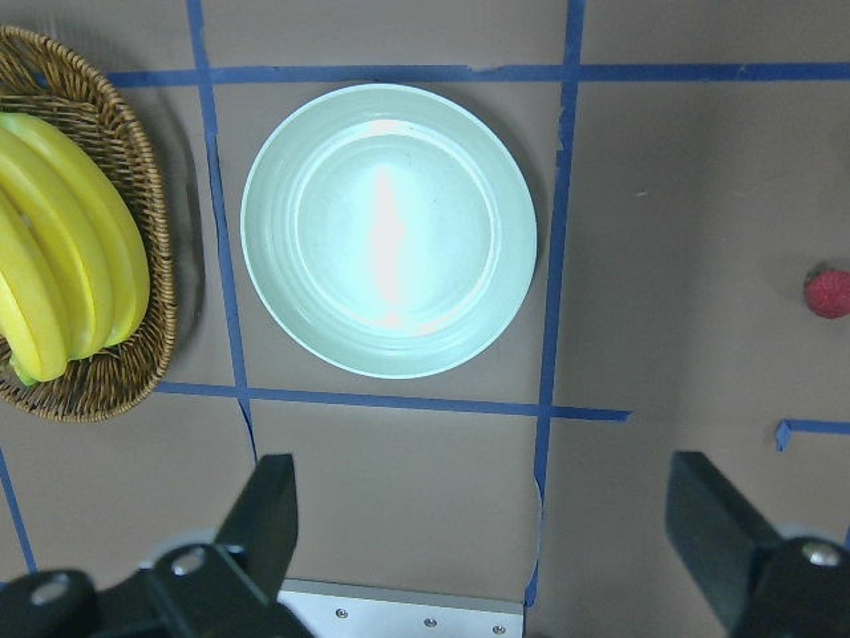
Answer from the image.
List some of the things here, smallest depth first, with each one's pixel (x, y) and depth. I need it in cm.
yellow banana bunch: [33, 317]; 36.2 cm
yellow banana bunch: [121, 242]; 41.3 cm
brown wicker basket: [41, 77]; 41.3 cm
light green plate: [385, 229]; 42.2 cm
white metal plate: [328, 610]; 55.6 cm

